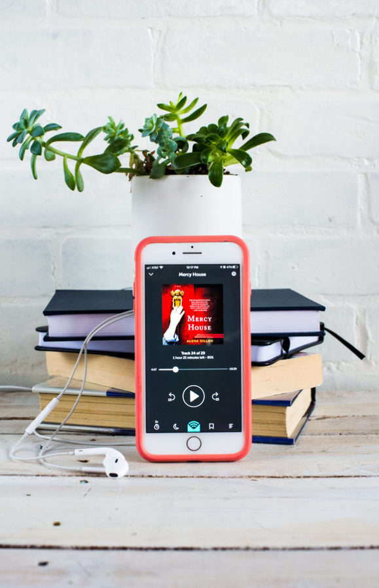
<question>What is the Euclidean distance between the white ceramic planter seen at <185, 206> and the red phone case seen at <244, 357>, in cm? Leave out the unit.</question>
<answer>13.2</answer>
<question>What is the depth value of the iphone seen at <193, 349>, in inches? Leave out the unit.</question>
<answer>23.5</answer>
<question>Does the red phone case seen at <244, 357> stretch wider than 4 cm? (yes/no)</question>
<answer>Yes</answer>
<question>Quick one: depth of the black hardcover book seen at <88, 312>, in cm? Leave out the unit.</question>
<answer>63.9</answer>
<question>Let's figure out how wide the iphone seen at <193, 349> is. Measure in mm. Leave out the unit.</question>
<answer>83</answer>
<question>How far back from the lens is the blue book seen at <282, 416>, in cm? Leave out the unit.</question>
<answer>61.7</answer>
